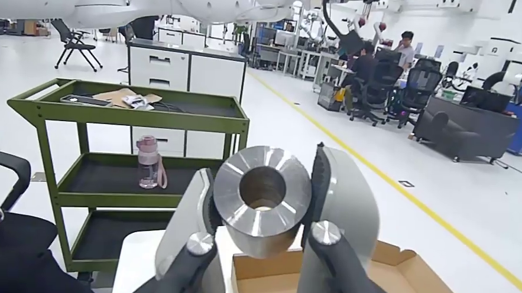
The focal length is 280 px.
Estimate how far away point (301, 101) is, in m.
4.884
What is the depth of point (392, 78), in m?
4.340
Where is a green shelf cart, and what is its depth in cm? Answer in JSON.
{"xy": [100, 179], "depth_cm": 113.3}
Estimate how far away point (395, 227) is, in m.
1.935
